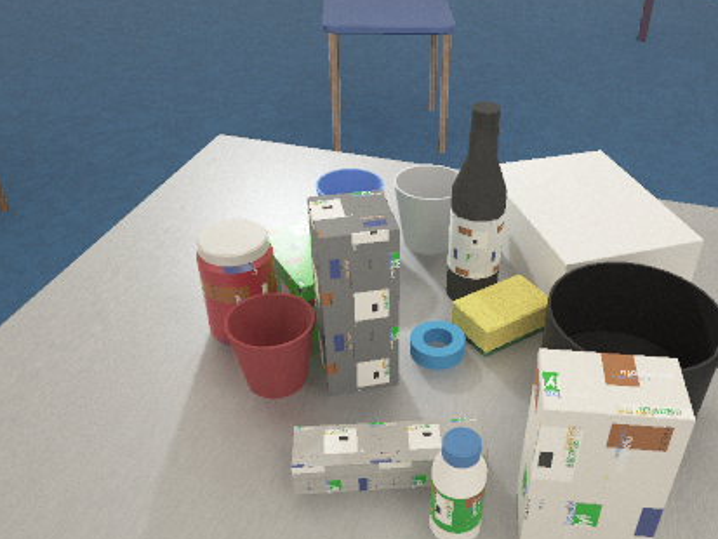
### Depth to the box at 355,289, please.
65.8 centimetres or so.

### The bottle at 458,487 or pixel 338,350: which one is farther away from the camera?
Pixel 338,350 is further away.

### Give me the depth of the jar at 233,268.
73.3 centimetres or so.

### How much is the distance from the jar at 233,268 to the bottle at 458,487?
Somewhere around 31.8 centimetres.

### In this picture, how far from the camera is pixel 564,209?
It's roughly 85.1 centimetres from the lens.

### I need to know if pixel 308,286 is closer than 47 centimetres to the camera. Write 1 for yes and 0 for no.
0

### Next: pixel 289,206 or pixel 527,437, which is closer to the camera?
Going with pixel 527,437.

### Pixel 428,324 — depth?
78.6 centimetres.

